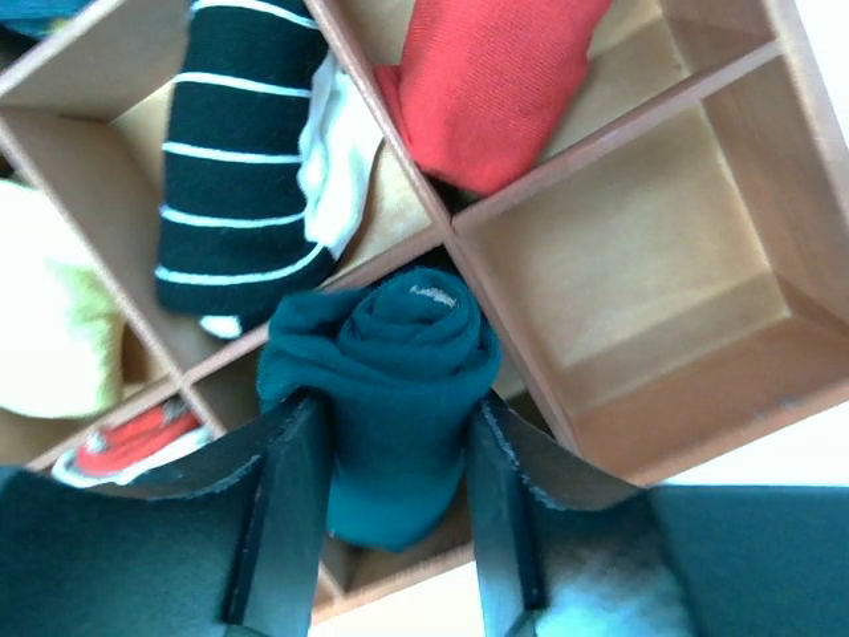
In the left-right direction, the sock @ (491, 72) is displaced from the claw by 2.1 centimetres right.
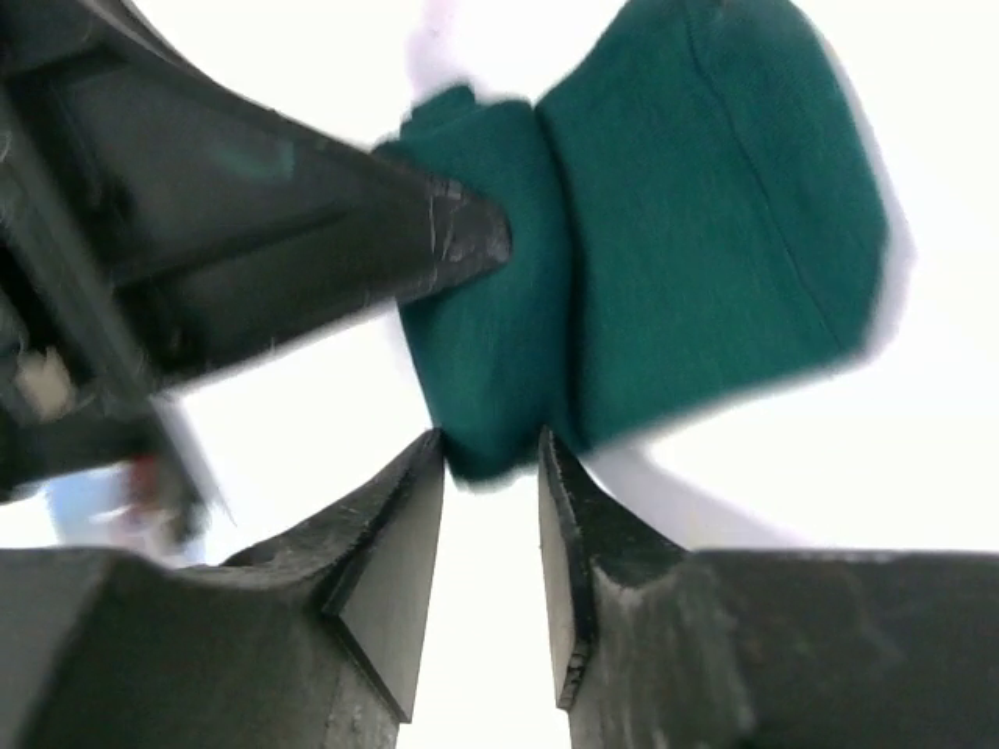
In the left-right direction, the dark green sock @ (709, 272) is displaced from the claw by 4.6 centimetres right.
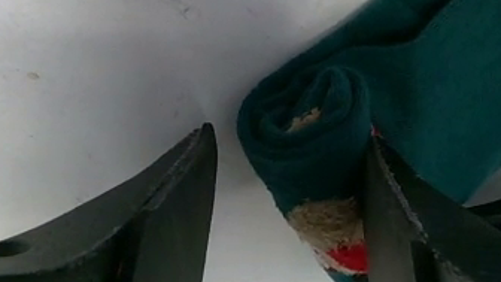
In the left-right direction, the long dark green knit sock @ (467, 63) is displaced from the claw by 5.2 centimetres right.
